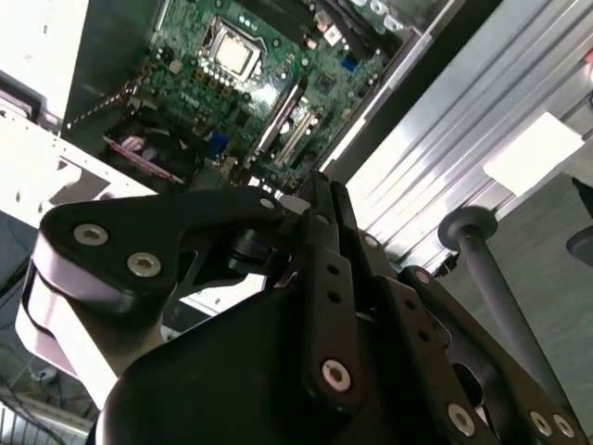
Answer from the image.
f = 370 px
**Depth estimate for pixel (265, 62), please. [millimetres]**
Its depth is about 433 mm.

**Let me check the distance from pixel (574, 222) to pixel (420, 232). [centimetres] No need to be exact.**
Close to 130 cm.

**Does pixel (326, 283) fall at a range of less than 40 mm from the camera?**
No

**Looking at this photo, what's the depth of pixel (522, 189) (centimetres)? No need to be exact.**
It's 49 cm away.

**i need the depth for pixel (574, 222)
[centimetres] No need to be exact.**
Roughly 147 cm.

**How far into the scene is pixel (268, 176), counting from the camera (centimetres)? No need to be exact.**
Depth: 52 cm.

